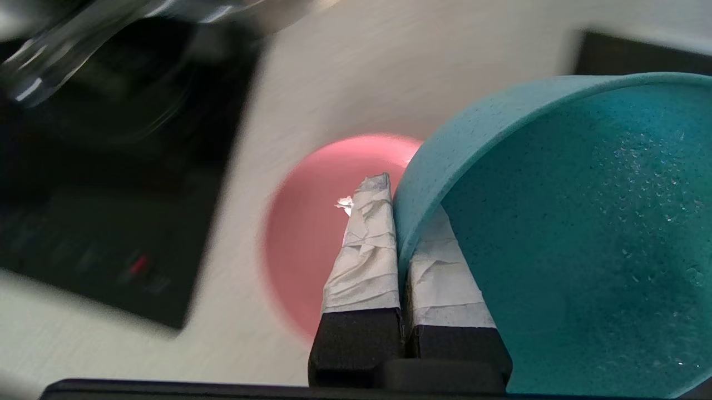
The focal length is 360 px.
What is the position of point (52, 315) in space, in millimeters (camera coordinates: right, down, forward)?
(-310, 116, 365)

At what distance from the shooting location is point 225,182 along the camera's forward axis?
362 mm

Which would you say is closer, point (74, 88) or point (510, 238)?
point (510, 238)

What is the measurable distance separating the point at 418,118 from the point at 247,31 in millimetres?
194

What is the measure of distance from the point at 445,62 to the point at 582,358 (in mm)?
282

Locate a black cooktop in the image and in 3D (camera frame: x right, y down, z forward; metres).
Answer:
[110, 195], at (-0.250, -0.008, 0.367)

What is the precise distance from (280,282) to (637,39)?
41.2 centimetres

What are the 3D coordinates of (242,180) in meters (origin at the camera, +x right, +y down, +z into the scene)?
(-0.113, -0.023, 0.361)

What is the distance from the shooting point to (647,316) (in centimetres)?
16.0

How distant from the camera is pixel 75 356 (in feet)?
1.185

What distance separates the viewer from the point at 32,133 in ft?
1.223

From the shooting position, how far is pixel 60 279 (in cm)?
36.5

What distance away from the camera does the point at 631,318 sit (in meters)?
0.164

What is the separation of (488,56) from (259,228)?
280 millimetres

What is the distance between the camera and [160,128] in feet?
1.202

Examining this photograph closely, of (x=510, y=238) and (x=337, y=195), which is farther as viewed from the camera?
(x=337, y=195)

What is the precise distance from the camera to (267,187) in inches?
14.13
